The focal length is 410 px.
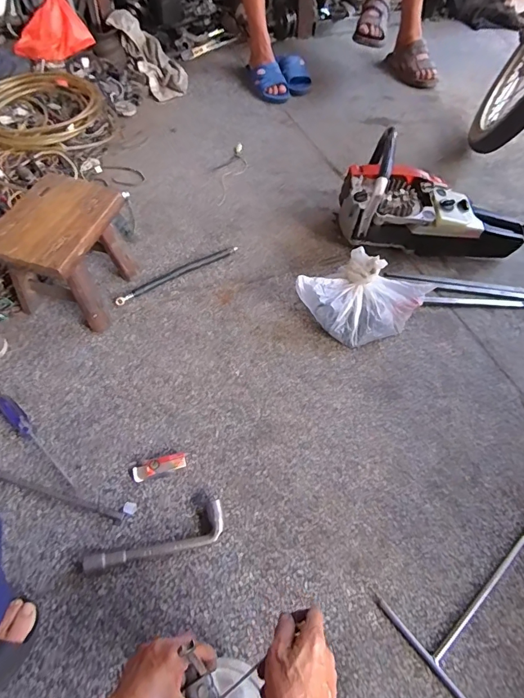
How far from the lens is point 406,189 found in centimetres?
94.1

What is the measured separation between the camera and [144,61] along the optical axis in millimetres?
1364

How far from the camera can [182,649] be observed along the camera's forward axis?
43.4 cm

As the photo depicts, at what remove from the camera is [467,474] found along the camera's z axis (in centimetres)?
73.0

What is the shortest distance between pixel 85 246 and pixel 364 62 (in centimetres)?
145.0

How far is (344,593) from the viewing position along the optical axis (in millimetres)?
618

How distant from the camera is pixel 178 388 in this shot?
2.600 ft

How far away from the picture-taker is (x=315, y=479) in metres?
0.708

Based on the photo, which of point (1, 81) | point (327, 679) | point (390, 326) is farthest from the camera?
point (1, 81)

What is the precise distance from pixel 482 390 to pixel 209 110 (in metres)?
1.190

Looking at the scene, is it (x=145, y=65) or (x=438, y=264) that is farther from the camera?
(x=145, y=65)

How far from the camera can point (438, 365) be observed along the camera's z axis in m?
0.848

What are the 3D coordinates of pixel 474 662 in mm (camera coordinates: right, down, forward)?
(299, 440, 579)

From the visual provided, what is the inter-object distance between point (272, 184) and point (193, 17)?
859 mm

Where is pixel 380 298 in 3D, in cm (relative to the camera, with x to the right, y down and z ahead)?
(24.3, -10.4, 84.6)

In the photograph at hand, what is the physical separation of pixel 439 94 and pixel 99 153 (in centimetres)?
119.0

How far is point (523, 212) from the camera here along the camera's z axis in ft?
3.766

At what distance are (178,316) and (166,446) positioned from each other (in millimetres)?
289

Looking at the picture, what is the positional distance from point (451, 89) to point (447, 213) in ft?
2.969

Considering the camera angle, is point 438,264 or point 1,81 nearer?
point 438,264

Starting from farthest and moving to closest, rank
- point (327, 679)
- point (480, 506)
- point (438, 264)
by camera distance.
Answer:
point (438, 264) > point (480, 506) > point (327, 679)

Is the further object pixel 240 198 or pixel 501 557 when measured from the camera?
pixel 240 198

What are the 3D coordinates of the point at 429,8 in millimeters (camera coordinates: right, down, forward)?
(758, -1539, 1857)
